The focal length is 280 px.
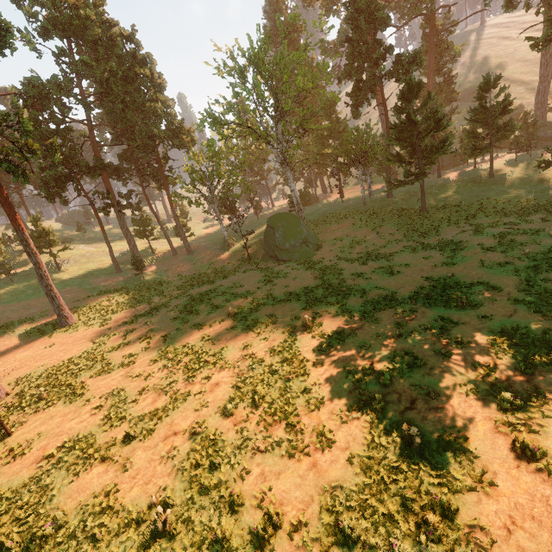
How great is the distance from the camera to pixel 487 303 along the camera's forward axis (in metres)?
15.6

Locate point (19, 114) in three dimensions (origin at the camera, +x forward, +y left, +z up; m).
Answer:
(19.02, 17.68, 11.14)

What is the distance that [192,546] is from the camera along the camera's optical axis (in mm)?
7766

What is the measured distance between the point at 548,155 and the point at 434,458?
46447 mm

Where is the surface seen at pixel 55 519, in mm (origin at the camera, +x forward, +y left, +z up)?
(9352, 7467, -8256)

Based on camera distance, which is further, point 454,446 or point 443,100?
point 443,100

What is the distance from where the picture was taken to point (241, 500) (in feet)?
27.7

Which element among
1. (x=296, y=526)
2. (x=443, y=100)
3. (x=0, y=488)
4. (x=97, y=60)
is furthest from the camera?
(x=443, y=100)

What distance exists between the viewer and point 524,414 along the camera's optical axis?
354 inches

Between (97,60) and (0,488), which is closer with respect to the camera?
(0,488)

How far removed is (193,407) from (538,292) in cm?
1921

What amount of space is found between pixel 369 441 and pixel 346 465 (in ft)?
3.82

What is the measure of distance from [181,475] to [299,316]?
10.9 m

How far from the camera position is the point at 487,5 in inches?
1166

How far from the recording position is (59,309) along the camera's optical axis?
2561 centimetres

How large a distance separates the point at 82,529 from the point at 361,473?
358 inches

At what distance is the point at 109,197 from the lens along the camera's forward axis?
3788 cm

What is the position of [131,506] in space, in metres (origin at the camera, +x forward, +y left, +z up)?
(9.15, 4.79, -7.65)

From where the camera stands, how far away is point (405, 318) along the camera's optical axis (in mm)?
16109

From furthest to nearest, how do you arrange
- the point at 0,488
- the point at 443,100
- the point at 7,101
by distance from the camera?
the point at 7,101, the point at 443,100, the point at 0,488

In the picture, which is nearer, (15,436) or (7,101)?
(15,436)

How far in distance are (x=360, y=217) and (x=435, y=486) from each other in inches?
1237

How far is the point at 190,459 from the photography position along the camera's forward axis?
33.9 ft
